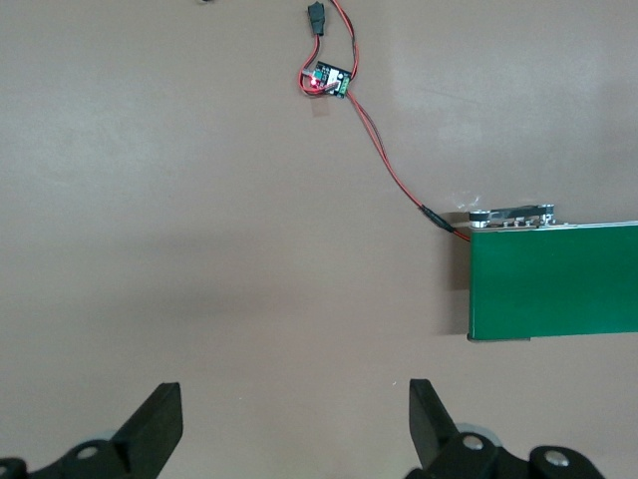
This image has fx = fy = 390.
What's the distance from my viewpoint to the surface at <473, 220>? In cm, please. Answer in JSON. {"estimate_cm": 49.8}
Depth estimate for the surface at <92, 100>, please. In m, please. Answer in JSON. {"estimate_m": 0.539}
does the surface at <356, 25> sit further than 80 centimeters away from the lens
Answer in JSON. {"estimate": false}
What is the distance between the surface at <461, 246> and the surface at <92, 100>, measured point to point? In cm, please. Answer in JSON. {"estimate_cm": 56.8}
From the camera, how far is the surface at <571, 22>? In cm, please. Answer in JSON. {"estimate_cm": 50.7}
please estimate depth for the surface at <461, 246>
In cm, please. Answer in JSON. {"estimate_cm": 56.8}
